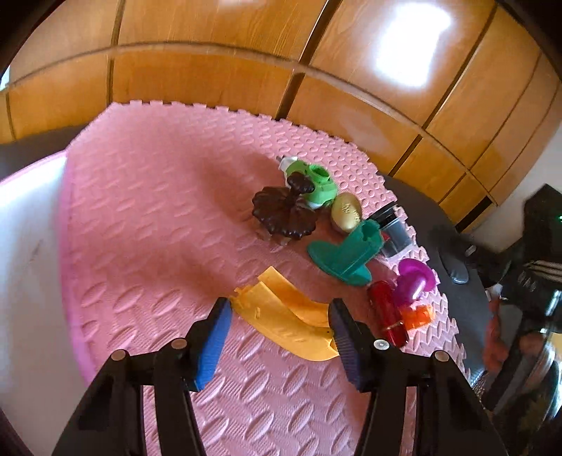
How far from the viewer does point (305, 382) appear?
0.14 metres

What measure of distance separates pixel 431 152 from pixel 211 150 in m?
0.64

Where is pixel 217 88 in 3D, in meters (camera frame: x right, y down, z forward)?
(-0.120, -0.302, 0.325)

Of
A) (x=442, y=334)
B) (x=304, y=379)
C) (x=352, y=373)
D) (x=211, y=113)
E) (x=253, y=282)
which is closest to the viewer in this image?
(x=352, y=373)

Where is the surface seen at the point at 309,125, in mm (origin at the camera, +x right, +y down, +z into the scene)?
(68, -270, 432)

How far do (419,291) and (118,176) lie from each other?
36.2 cm

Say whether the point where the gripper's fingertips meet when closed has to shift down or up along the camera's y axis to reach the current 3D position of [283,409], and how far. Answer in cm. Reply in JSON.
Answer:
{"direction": "down", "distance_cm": 8.3}

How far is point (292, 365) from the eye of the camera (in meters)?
0.15

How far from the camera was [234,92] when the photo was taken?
0.34m

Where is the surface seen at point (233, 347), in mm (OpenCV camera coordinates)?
(-33, 73, 140)

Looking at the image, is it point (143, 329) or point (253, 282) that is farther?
point (253, 282)

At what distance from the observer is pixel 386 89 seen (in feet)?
1.16

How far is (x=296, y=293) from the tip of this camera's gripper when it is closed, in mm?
13

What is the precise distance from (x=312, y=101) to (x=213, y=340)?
0.47 meters

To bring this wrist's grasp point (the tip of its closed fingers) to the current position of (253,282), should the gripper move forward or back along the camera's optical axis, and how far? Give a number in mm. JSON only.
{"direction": "forward", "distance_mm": 47}

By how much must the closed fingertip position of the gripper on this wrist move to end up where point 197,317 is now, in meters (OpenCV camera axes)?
(-0.060, 0.018, 0.012)

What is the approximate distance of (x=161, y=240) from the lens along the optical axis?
16.6cm

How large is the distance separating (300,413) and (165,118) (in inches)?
16.47

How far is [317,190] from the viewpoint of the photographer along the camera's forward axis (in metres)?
0.23

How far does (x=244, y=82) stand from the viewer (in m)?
0.33

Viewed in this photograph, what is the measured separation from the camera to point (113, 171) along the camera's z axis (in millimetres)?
184

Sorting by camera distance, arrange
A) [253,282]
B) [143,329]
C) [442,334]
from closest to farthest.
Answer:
1. [143,329]
2. [253,282]
3. [442,334]

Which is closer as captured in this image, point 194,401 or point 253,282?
point 194,401

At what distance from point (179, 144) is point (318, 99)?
0.31 m

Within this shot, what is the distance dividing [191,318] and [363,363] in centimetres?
12.2

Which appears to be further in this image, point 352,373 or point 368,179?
point 368,179

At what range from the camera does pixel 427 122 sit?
1.404 feet
